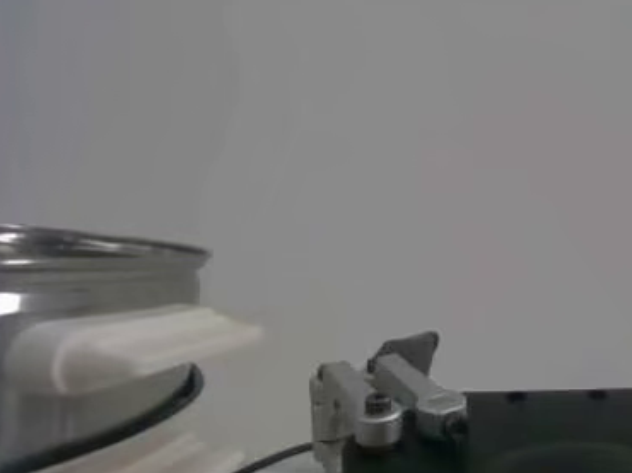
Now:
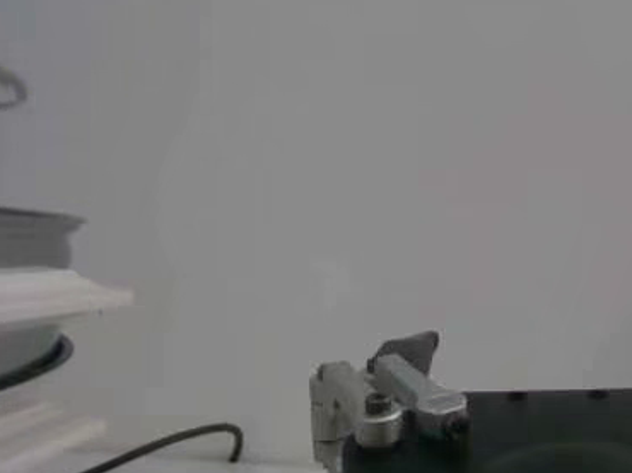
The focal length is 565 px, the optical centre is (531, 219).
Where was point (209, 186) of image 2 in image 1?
[306, 208]
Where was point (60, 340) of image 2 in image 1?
[192, 369]
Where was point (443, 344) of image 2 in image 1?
[534, 362]
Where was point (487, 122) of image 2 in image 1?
[574, 136]
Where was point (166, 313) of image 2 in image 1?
[269, 331]
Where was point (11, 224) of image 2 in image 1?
[157, 266]
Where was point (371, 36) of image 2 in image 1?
[457, 55]
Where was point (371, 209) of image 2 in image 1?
[460, 227]
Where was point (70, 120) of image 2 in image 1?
[181, 148]
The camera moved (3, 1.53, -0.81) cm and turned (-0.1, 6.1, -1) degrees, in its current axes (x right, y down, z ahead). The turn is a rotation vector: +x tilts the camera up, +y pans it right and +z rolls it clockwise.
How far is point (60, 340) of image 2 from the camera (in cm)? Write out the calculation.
Match in image 1: (192, 369)
Lens distortion: too large to triangulate
Estimated depth ~ 29.9 cm
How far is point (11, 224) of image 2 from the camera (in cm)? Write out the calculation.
Match in image 1: (157, 266)
Lens distortion: too large to triangulate
Estimated depth ~ 23.9 cm
